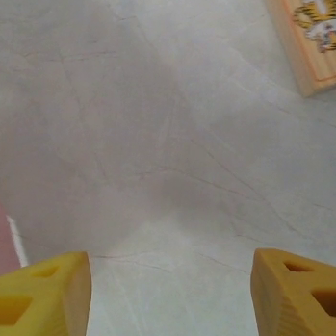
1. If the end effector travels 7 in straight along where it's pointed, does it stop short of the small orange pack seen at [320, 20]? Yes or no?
No.
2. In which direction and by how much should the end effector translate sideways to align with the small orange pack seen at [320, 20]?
About 0.063 m to the right, I think.
